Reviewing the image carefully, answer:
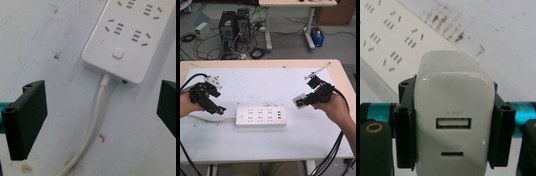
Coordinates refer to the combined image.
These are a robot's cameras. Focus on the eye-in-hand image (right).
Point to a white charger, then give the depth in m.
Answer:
[455,139], 0.084 m

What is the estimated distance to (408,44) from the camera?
0.241 metres

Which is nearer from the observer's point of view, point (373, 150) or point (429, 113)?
point (373, 150)

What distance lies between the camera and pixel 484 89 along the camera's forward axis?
0.260ft

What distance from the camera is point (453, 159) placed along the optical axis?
0.087 m

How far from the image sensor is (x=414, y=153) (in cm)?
8.6

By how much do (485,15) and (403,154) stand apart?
23.3 cm

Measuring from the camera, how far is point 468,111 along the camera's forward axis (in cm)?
8.1

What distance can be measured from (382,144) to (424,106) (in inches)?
0.93

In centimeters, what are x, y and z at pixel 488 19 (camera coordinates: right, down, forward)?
(5.1, -8.9, 26.7)

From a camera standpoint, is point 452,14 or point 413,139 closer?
point 413,139

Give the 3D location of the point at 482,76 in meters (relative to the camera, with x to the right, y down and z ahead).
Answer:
(0.012, -0.004, 0.078)

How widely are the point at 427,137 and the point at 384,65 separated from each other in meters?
0.177

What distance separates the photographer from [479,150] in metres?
0.087

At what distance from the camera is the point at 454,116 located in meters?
0.081

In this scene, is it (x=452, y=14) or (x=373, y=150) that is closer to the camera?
(x=373, y=150)

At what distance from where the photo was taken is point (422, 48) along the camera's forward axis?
238 mm

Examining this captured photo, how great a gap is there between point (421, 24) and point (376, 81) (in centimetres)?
9.6
